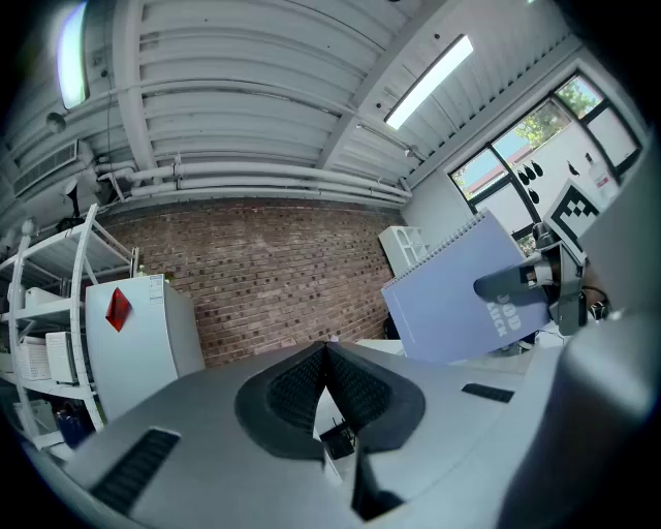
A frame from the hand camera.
### How far is point (344, 244) located from point (312, 339) (feet)? Roughly is fine.
4

### I want the one farther from the camera, point (312, 339) or point (346, 301).
point (346, 301)

### Camera-to-point (398, 247) range (feet)? Roughly is fine.
6

### I'd like the distance from the camera to point (368, 288). Report lengths in feet. Roughly is fine.
6

### What is the distance between point (398, 247) and point (448, 183), measured point to point (feet)? Roughly is fine.
5

### depth of point (448, 183)
Report lengths in feet. Roughly is fine.
7

### Is point (344, 244) more in the foreground than point (359, 323)?
nope

